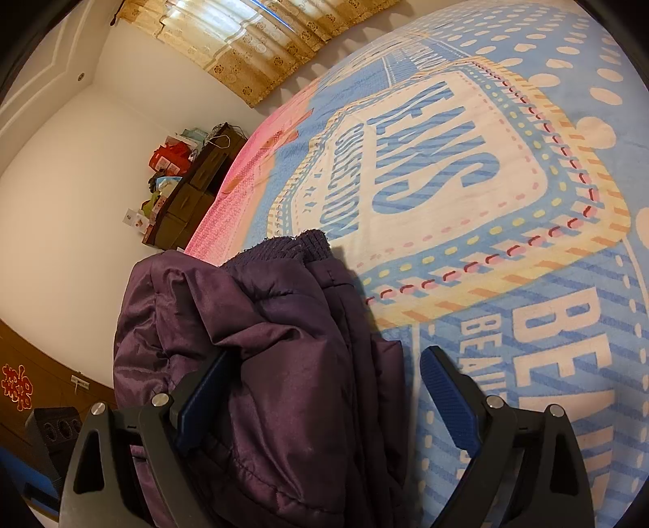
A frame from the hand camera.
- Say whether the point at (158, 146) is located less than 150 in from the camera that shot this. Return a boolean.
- true
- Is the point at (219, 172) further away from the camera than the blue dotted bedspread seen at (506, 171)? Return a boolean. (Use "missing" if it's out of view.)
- true
